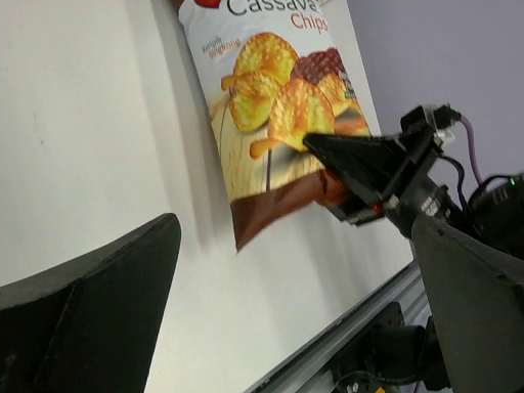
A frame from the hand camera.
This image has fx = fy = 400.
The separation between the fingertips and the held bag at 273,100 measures eighteen centimetres.
